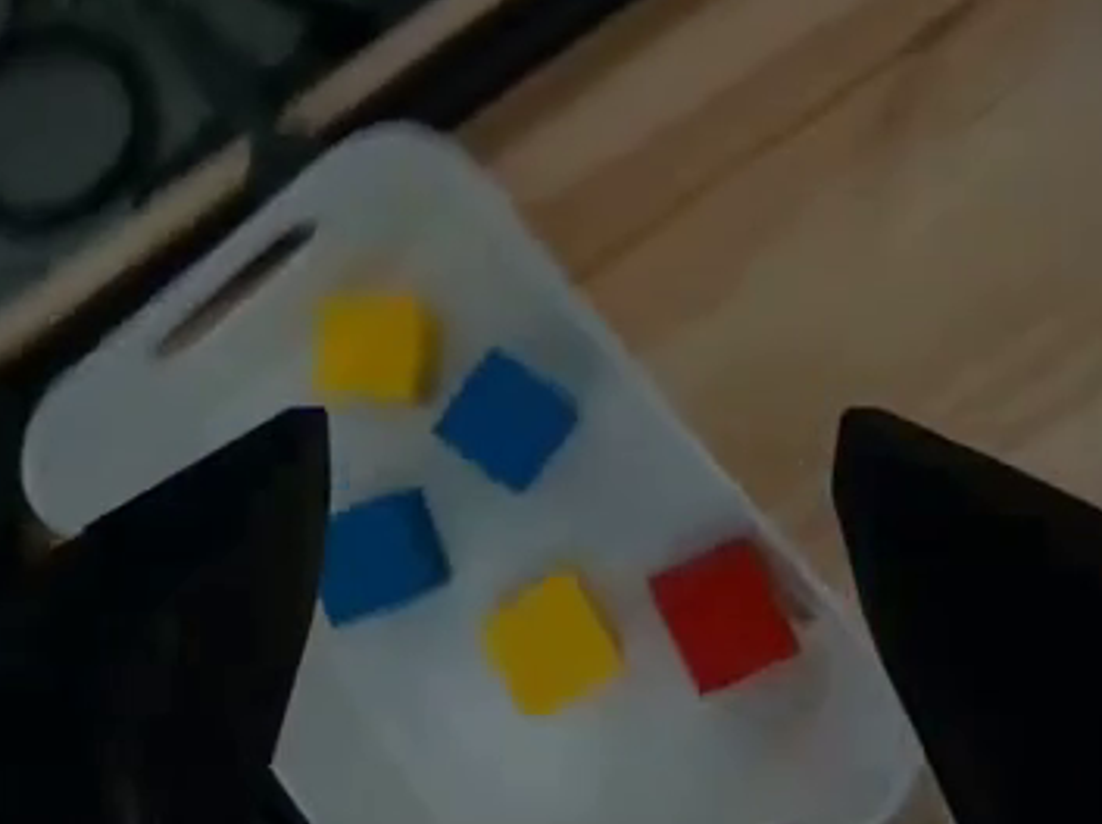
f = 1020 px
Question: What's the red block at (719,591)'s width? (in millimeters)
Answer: 29 millimeters

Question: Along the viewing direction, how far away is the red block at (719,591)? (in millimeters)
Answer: 274 millimeters

